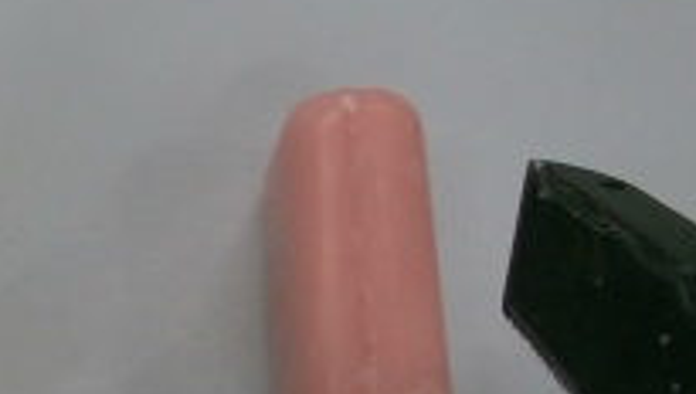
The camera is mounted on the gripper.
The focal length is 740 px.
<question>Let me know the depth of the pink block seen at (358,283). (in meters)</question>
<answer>It's about 0.142 meters away.</answer>
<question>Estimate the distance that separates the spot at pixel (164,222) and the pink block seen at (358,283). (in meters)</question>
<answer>Estimated: 0.072 meters.</answer>
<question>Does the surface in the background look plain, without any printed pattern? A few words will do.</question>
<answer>Yes, it looks plain.</answer>
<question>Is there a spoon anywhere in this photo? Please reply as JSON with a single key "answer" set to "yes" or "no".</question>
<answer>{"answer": "no"}</answer>
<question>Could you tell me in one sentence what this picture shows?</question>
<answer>A smooth pink object with a rounded end lies on a plain pale grey surface, with a dark, angular piece that is probably part of the gripper at the right edge.</answer>
